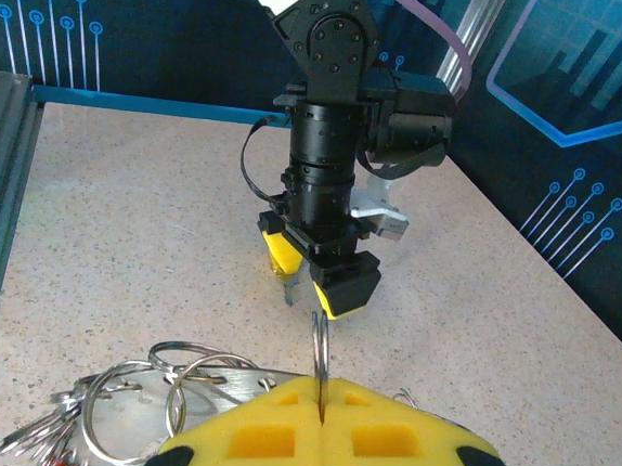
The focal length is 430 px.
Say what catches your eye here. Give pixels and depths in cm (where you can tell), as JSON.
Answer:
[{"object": "key", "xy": [288, 292], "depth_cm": 44.9}, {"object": "keyring", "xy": [321, 348]}]

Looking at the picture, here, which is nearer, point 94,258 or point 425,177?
point 94,258

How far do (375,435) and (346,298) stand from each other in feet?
0.993

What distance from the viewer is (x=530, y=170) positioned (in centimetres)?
71.5

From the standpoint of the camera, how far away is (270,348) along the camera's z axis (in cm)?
39.5

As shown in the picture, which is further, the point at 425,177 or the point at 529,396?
the point at 425,177

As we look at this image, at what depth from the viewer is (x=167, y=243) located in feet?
1.510

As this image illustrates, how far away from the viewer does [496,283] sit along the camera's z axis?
0.576 meters

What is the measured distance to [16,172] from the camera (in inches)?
18.88

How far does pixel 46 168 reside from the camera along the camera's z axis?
0.497m

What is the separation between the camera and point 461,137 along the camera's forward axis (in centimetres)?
86.3

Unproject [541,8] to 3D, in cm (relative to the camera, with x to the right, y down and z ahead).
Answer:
(38.3, -37.4, 70.2)

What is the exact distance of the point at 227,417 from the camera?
72 millimetres

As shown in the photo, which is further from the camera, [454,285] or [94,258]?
[454,285]

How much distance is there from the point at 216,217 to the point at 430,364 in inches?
11.67

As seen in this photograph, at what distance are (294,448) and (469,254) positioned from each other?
59.4cm

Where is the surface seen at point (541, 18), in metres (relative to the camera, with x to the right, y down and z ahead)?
(0.383, -0.356, 0.701)

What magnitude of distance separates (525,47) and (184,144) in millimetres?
596
